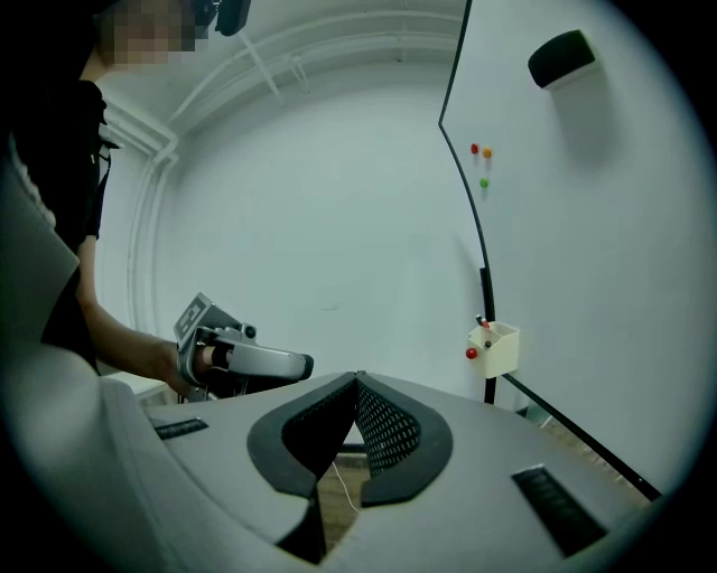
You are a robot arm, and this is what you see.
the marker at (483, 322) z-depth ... 0.416 m.
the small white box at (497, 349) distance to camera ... 0.321 m.
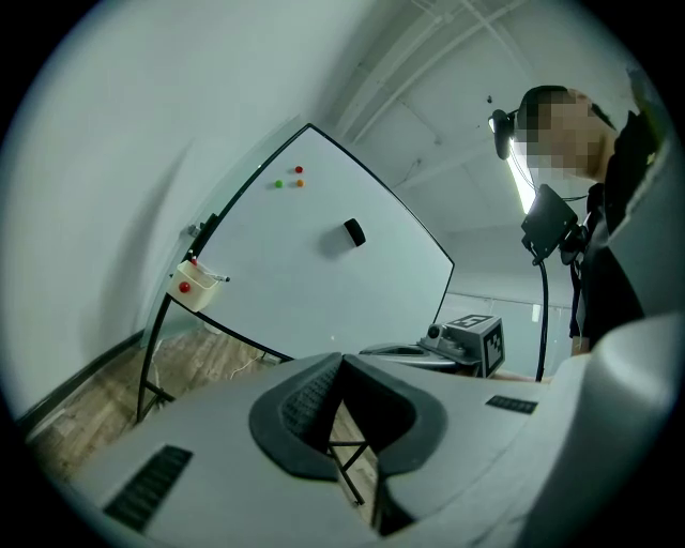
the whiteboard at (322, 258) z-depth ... 0.608 m.
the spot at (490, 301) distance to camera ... 2.247 m.
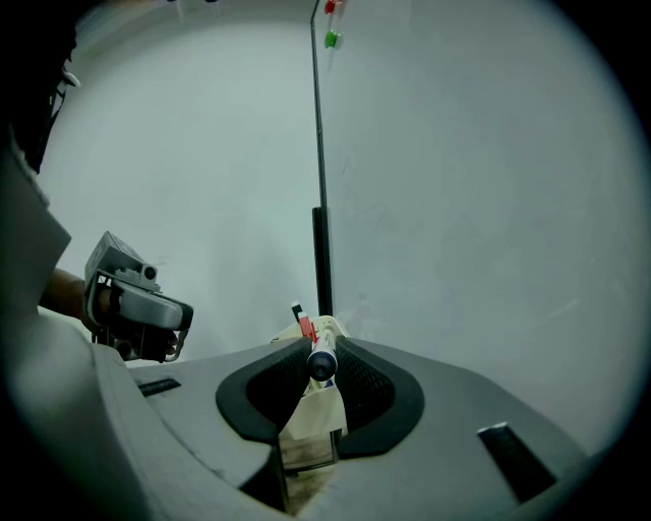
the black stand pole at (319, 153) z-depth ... 0.203 m.
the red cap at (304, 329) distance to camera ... 0.196 m.
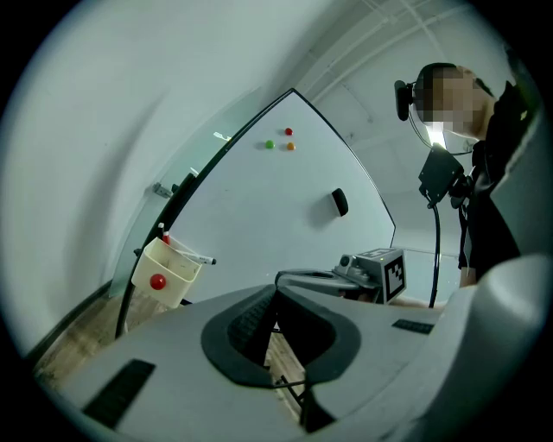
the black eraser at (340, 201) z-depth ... 0.479 m.
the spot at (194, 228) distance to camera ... 0.307 m.
